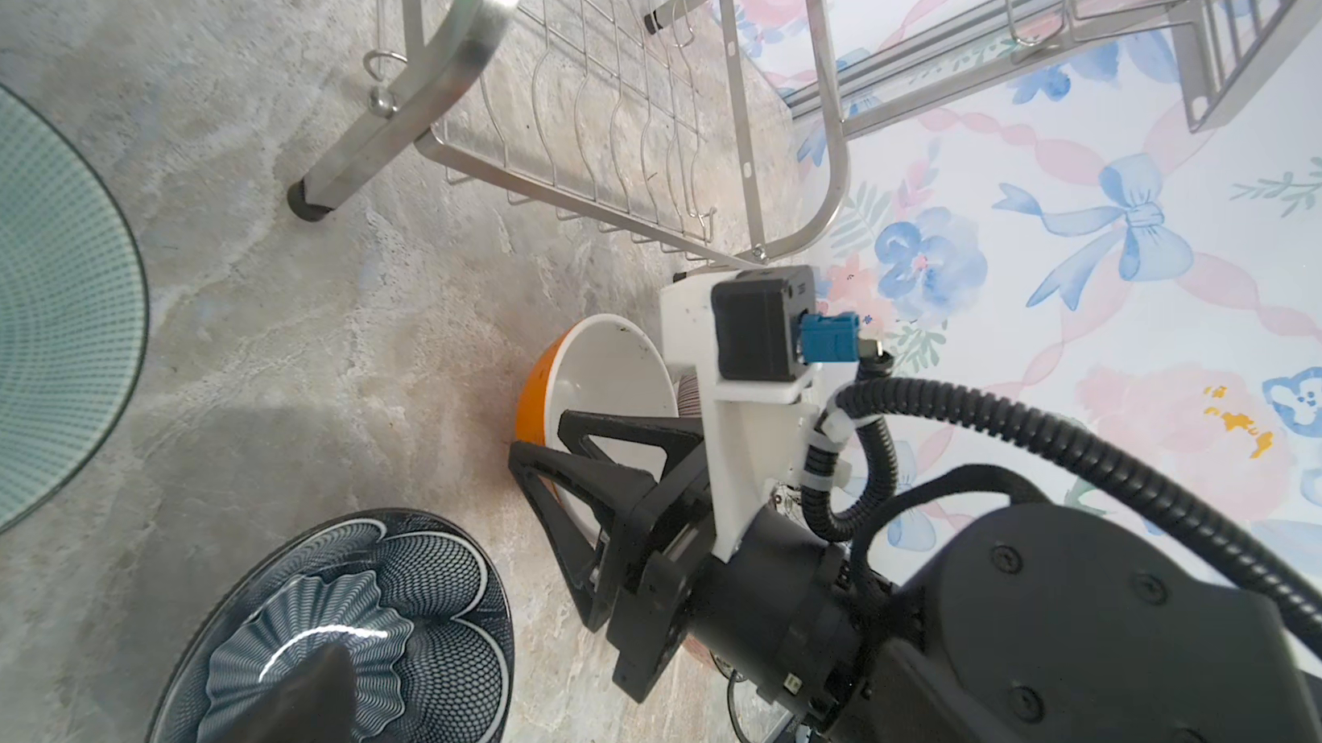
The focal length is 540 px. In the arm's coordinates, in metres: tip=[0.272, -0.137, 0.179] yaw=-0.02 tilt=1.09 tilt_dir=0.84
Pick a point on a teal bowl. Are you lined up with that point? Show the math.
Teal bowl: at (2, 274)
Going straight down, the gripper lands at: (273, 601)
Gap right in the image ≈ -0.080 m
Gap up in the image ≈ 0.083 m
Image right, in the arm's axes = (cos(yaw), sin(yaw)) = (cos(-0.02), sin(-0.02)) = (1.000, -0.020)
Image up, in the arm's axes = (-sin(yaw), cos(yaw)) = (0.020, 1.000)
Move = gap right × image right + gap up × image up = -0.080 × (1.000, -0.020) + 0.083 × (0.020, 1.000) = (-0.078, 0.085) m
Target = tip + move = (0.272, -0.137) + (-0.078, 0.085) = (0.194, -0.052) m
Length of the move = √((-0.078)² + 0.085²) = 0.115 m
Lined up (within 0.02 m)? 0.115 ≥ 0.02, so no
